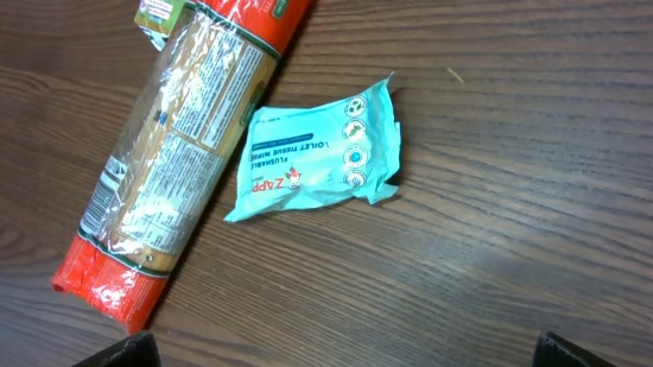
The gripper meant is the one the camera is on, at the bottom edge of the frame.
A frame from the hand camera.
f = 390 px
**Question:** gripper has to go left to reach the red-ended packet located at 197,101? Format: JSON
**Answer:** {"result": true}

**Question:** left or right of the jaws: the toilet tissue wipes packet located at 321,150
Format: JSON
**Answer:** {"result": "left"}

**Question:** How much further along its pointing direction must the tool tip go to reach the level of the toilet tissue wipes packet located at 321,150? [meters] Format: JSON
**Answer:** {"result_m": 0.152}

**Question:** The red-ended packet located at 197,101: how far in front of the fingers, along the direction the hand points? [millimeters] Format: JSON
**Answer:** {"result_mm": 194}

